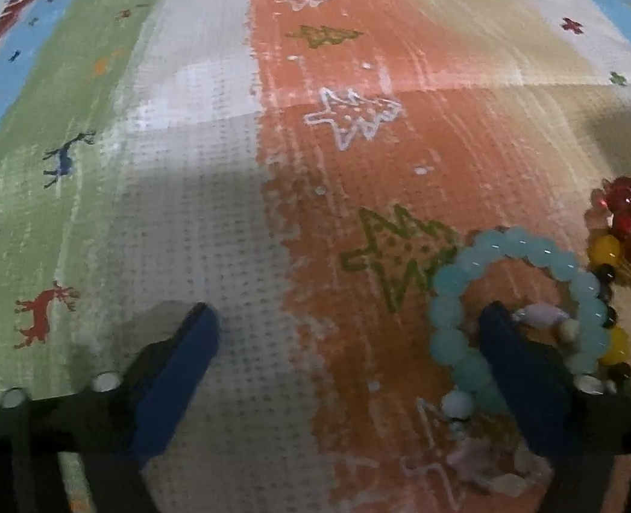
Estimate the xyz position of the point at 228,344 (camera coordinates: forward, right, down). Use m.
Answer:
(0.113, -0.027, 0.028)

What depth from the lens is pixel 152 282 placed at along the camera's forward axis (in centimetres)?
12.2

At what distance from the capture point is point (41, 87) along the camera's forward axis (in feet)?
0.602

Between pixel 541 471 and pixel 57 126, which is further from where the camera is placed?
pixel 57 126

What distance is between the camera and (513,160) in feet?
0.455

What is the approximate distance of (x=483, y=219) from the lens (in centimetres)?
12.7

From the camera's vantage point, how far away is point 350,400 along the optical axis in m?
0.104

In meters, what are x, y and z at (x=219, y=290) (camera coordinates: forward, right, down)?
(0.121, -0.032, 0.012)

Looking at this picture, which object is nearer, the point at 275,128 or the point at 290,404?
the point at 290,404

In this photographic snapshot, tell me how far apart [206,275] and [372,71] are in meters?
0.124

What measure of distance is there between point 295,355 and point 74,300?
87 mm

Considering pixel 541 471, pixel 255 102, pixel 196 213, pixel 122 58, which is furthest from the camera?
pixel 122 58

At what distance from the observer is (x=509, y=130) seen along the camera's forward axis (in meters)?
0.146

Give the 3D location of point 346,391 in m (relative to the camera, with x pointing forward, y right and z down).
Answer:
(0.105, 0.009, 0.040)

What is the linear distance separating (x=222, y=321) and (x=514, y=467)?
104 mm

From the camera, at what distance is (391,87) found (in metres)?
0.159

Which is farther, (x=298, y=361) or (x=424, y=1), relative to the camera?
(x=424, y=1)

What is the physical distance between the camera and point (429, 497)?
0.088m

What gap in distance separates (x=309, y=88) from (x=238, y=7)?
10.6 centimetres

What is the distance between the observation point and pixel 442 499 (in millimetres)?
88

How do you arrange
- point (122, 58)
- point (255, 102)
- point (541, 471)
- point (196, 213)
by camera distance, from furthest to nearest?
point (122, 58) > point (255, 102) > point (196, 213) > point (541, 471)

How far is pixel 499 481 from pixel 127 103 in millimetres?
224

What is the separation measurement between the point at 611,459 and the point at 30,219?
21.6cm
